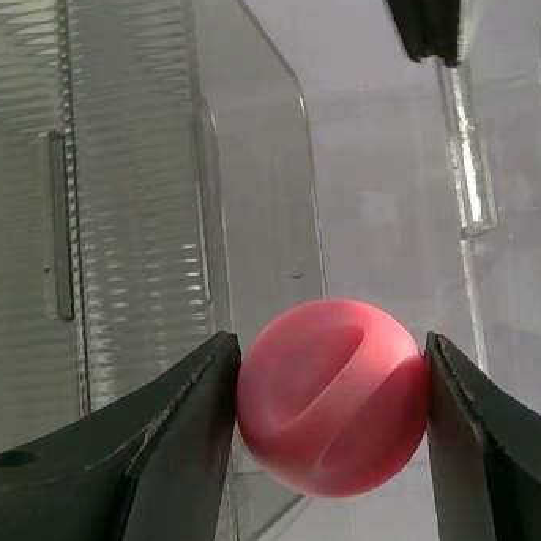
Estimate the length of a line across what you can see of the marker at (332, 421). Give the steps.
True span ~ 4.1 cm
Edges: (332, 298), (332, 496)
Apparent span = 496 - 298 = 198 px
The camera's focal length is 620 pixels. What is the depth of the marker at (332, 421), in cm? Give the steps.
Distance = focal length * true span / apparent span = 620 * 4.1 / 198 = 12.8 cm
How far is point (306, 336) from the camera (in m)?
0.129
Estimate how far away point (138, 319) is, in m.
0.220
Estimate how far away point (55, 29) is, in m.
0.240
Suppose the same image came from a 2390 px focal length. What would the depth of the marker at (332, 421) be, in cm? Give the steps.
Distance = focal length * true span / apparent span = 2390 * 4.1 / 198 = 49.5 cm
